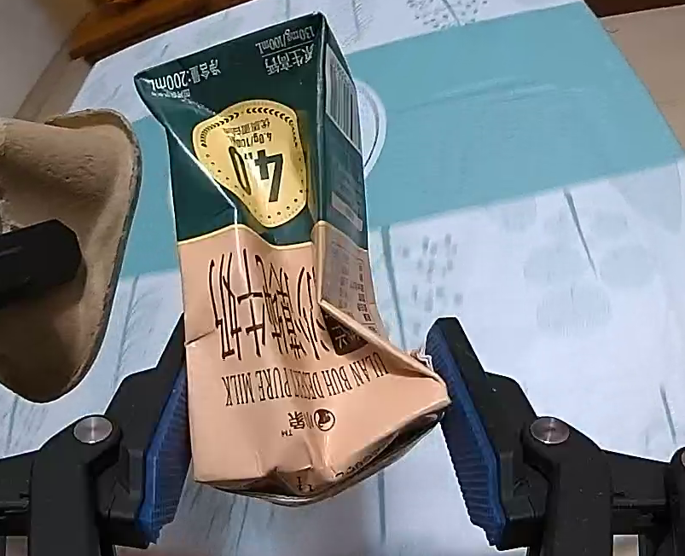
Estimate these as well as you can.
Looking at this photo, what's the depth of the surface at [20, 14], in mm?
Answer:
2179 mm
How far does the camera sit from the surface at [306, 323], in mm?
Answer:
103 mm
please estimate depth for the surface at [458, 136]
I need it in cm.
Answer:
36.0 cm
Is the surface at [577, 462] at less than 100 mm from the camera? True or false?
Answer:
True
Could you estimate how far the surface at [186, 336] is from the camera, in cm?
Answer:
9.9 cm
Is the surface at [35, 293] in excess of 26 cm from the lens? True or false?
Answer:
False
